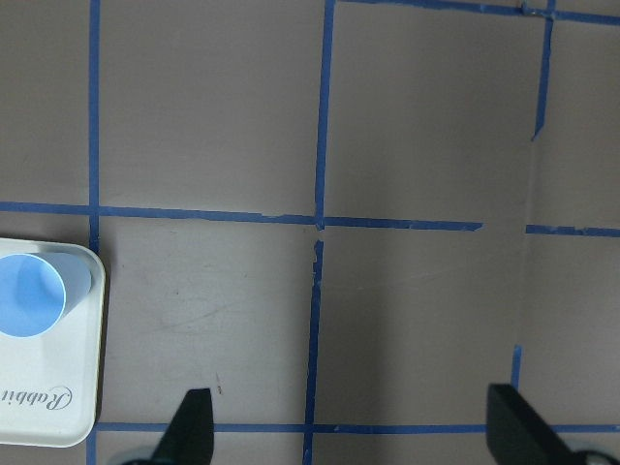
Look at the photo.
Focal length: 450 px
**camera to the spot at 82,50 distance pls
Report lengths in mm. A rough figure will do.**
It's about 460 mm away.

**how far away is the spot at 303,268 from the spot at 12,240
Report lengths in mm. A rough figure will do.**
Somewhere around 306 mm.

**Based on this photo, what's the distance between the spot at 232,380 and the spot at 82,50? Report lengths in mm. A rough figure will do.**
Around 383 mm, point to point.

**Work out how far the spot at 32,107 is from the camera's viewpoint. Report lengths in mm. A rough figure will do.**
Maybe 461 mm.

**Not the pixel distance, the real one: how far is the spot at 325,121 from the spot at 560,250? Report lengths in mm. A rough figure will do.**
Roughly 310 mm.

